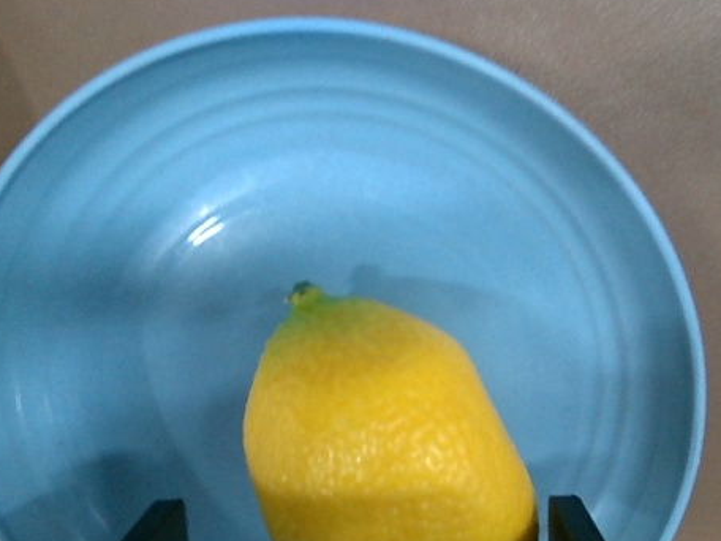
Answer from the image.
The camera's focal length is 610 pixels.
(1) Looking at this frame, how far are the fingertips from the blue plate at (256,157) (centimetres)? Format: JSON
Solution: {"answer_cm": 9.7}
(2) In this image, how far are the gripper's fingertips from the lemon (centimetres)? Format: JSON
Solution: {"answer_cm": 4.9}
